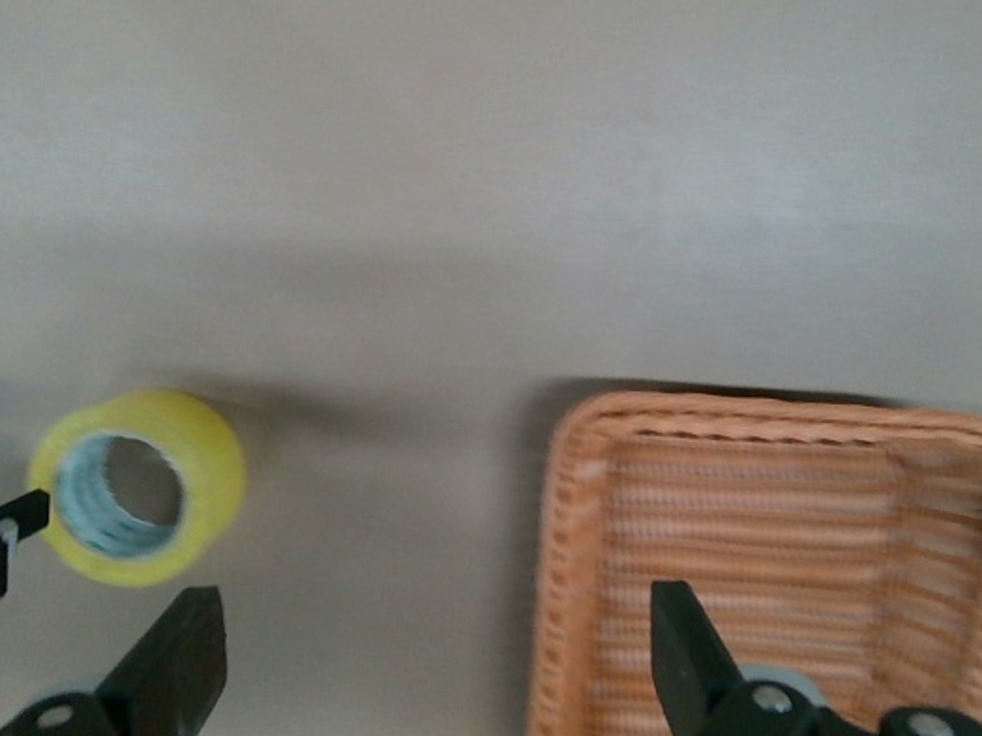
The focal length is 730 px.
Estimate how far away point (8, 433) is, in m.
0.454
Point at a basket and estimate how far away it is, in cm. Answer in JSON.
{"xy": [782, 536], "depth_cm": 43.1}
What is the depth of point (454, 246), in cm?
42.0
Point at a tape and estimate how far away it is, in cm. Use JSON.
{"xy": [201, 442], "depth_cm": 41.1}
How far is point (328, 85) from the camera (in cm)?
41.1
